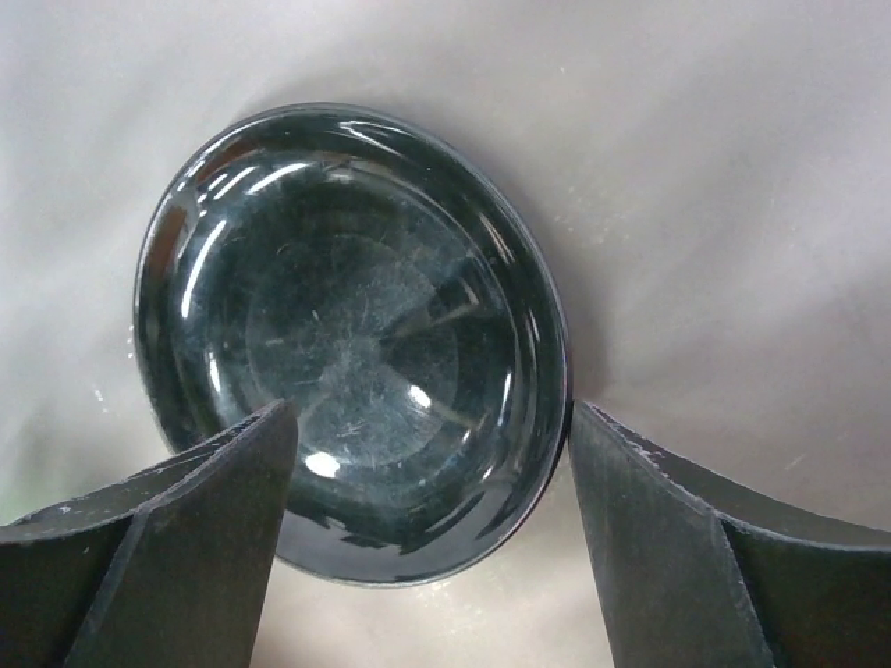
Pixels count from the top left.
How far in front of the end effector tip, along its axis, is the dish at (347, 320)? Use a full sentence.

For the fingertips to be even with the dish at (347, 320), the arm must advance 3 cm.

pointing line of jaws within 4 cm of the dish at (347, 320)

yes

